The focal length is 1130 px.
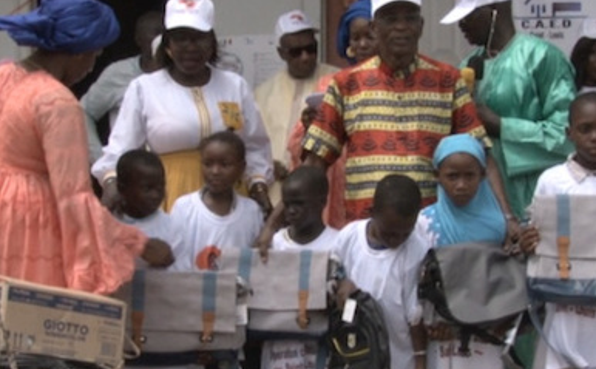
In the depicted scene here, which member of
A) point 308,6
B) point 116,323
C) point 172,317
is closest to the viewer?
point 116,323

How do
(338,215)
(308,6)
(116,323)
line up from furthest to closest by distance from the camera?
(308,6) > (338,215) > (116,323)

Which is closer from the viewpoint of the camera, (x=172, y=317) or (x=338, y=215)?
(x=172, y=317)

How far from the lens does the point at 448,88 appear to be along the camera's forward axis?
458 centimetres

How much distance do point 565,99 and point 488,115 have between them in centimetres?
33

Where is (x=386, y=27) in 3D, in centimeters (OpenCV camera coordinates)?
(35, -62, 450)

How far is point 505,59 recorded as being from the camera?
15.8ft

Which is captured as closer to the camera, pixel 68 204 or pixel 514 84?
pixel 68 204

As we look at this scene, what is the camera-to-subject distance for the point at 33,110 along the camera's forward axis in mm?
3672

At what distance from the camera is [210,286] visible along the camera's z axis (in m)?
4.18

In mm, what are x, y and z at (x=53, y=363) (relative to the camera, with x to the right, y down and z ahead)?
(-751, 550, 3478)

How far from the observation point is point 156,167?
14.2ft

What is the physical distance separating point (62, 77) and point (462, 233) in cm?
162

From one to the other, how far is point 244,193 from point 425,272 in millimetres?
1001

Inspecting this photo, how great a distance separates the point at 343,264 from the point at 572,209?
0.88m

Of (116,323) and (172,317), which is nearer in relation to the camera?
(116,323)

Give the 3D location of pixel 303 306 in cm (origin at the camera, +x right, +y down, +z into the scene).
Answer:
(2, 46, 423)

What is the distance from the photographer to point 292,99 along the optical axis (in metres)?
5.83

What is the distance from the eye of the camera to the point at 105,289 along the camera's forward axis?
3.74 m

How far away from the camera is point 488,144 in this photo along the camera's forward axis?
4.52 metres

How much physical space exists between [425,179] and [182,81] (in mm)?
1119

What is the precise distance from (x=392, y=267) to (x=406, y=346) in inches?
12.2

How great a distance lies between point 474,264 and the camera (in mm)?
4229
